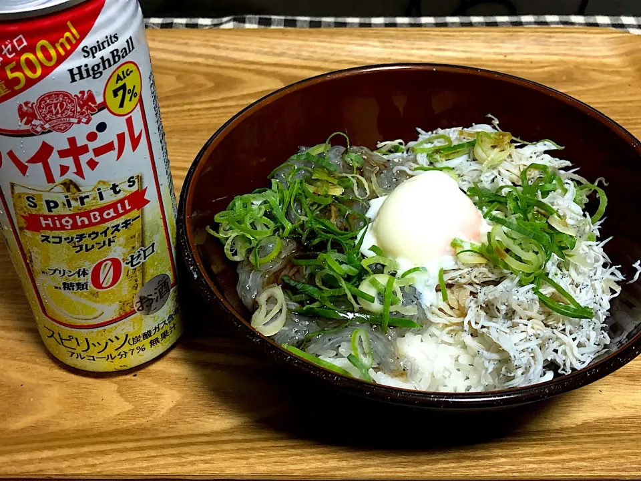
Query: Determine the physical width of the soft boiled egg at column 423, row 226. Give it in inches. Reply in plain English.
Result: Measured across, the soft boiled egg at column 423, row 226 comes to 1.6 inches.
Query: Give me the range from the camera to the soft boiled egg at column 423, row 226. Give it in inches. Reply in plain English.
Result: The estimated depth of the soft boiled egg at column 423, row 226 from the camera is 15.7 inches.
